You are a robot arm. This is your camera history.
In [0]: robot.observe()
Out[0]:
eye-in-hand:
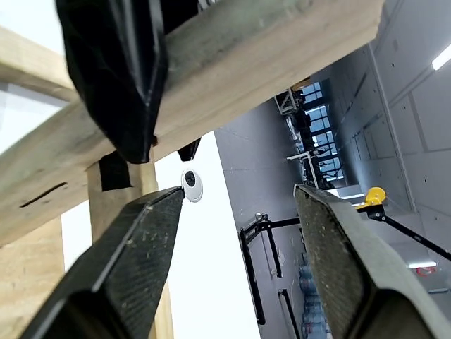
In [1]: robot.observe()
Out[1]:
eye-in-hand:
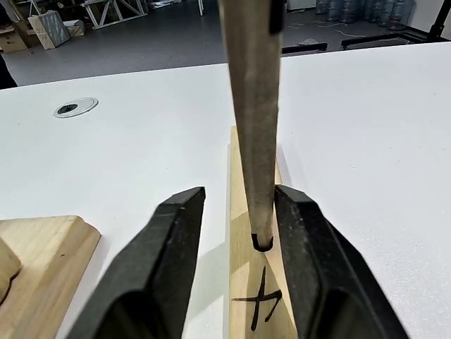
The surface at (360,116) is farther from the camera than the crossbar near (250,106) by 17.6 centimeters.
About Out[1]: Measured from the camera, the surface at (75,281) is 13.2 centimeters away.
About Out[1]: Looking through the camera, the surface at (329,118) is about 23.4 centimeters away.
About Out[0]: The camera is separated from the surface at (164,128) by 8.4 centimeters.
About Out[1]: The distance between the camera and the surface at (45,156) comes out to 23.6 centimeters.
